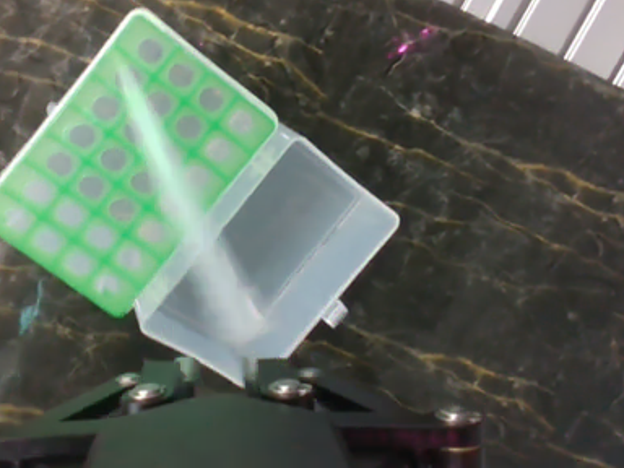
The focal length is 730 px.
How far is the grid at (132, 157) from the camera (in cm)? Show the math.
Physical size ≈ 12.4 cm
Opposite edges: (45, 267), (209, 62)
Size in pixels = √((209 - 45)² + (267 - 62)²) = 263 px
Depth = focal length × physical size / size in pixels = 730 × 12.4 / 263 = 34.4 cm
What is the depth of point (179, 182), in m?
0.346
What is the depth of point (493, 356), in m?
0.516
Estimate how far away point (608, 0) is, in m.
0.483
